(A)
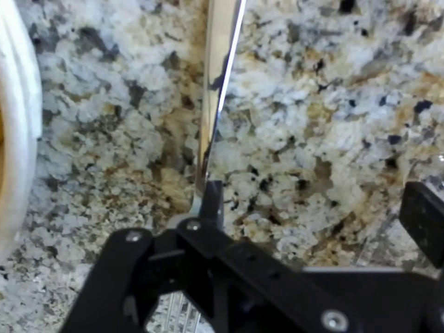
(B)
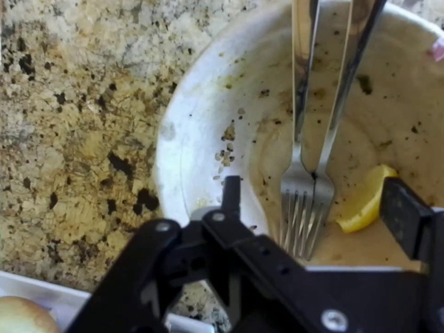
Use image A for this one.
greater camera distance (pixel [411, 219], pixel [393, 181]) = pixel [393, 181]
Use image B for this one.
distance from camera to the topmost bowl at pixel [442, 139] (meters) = 0.194
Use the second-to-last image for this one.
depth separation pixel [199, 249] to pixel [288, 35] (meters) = 0.051
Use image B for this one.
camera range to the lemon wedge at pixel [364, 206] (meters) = 0.229
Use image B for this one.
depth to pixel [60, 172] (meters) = 0.348
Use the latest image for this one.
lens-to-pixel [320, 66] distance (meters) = 0.218
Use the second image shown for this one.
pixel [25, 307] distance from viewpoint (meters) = 0.323
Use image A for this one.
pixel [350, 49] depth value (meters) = 0.152
